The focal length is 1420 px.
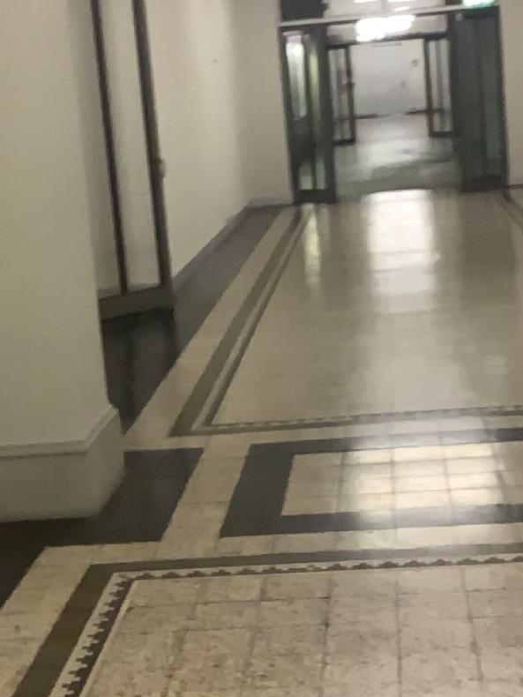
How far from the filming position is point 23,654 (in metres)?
3.92

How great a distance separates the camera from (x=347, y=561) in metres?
4.49

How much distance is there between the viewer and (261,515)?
4965 millimetres

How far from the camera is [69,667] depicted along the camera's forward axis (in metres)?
3.81
